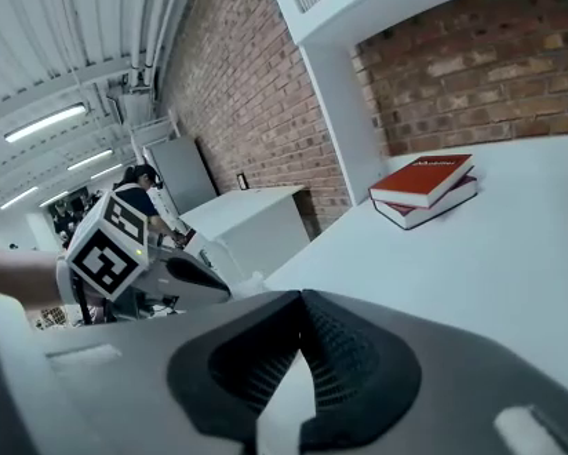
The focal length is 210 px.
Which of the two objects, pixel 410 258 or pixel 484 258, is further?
pixel 410 258

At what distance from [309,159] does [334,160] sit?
6.51 inches

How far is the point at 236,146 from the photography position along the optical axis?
1.599 meters

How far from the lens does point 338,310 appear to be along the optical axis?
0.079 meters

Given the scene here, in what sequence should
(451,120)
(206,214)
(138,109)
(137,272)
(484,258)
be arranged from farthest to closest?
(138,109) → (206,214) → (451,120) → (484,258) → (137,272)

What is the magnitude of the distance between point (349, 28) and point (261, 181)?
1260 millimetres

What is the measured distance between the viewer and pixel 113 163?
3.613 meters

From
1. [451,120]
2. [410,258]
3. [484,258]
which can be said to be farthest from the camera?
[451,120]

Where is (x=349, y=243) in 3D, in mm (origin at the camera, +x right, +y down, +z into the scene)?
(150, 39, 466)

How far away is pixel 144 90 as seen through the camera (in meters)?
2.274

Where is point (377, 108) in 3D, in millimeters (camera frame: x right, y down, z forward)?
(351, -442, 647)

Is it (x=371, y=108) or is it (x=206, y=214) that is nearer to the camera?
(x=371, y=108)

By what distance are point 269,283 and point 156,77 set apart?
354.8 cm

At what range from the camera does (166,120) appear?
8.128 ft

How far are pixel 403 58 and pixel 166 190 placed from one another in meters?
2.307

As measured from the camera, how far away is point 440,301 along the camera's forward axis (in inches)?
9.56

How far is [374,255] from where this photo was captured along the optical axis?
39.2 centimetres

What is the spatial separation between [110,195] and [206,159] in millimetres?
2327

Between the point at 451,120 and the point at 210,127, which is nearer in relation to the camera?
the point at 451,120

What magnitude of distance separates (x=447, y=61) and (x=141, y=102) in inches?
153.45

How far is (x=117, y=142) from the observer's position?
3.575 m

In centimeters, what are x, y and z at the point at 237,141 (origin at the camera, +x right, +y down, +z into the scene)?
(-37.9, -67.7, 154.0)

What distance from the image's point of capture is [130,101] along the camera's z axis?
7.943 ft
